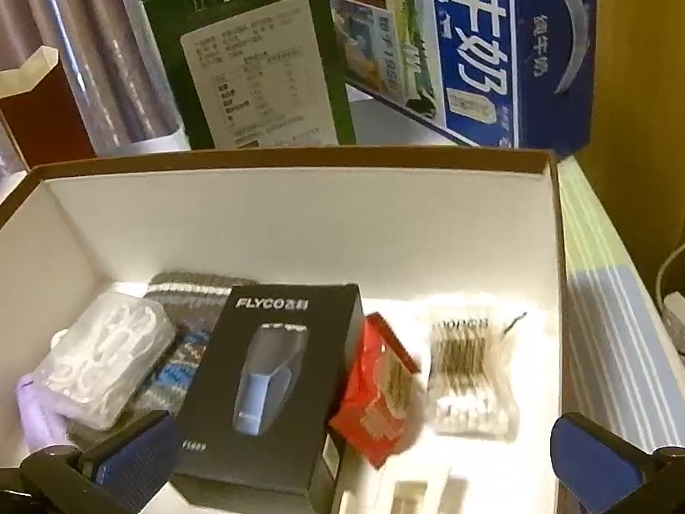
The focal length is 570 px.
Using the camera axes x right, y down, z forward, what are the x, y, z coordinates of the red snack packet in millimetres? (5, 57, 266)
